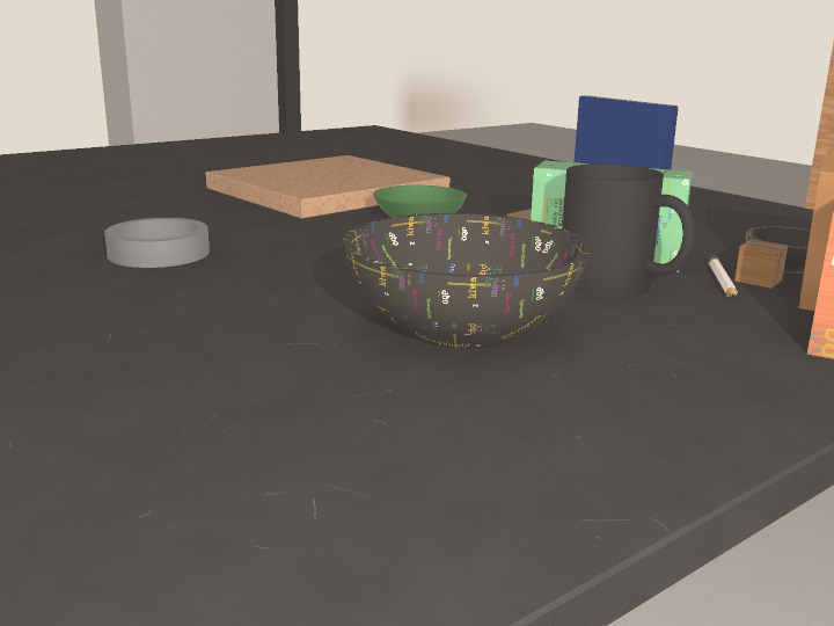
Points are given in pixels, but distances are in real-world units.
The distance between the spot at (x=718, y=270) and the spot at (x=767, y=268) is 4.0 centimeters.
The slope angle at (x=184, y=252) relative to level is 90 deg.
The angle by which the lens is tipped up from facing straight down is 70 deg.
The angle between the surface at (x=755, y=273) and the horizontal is 90 deg.
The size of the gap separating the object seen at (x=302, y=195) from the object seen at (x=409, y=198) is 3.6 centimeters.
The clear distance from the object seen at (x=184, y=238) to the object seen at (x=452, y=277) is 20.3 centimeters.
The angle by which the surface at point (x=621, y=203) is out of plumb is 0 deg.
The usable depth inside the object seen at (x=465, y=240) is 6.1 centimeters.
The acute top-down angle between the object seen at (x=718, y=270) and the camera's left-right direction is 81 deg.
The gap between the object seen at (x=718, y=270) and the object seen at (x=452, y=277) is 15.7 centimeters.
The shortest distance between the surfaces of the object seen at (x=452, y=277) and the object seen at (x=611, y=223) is 4.6 centimeters.
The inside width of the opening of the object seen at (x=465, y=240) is 16.8 centimeters.
